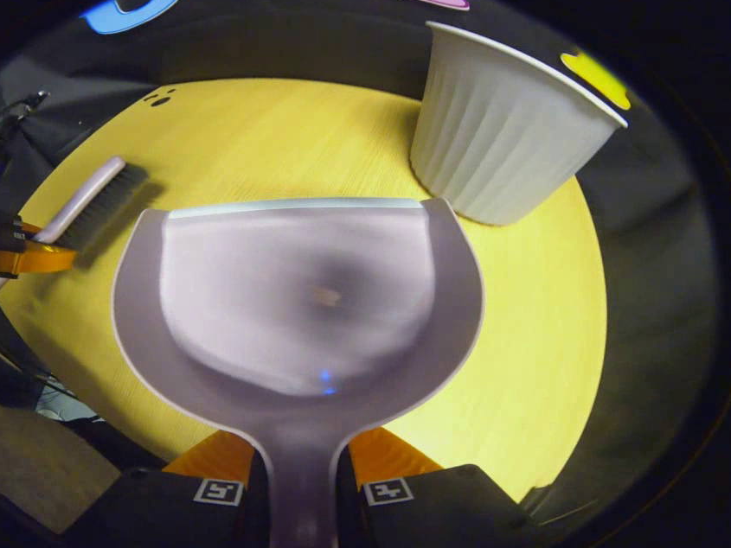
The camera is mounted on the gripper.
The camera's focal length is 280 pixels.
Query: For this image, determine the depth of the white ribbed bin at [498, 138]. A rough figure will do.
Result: About 20 cm
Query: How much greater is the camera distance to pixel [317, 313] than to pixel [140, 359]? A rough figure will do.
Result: About 7 cm
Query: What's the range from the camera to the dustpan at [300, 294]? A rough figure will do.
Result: About 16 cm
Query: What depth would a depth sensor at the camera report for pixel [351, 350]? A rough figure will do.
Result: About 16 cm
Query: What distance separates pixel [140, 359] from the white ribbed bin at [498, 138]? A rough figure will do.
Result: About 31 cm
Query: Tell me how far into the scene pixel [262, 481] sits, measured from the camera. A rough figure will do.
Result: About 6 cm
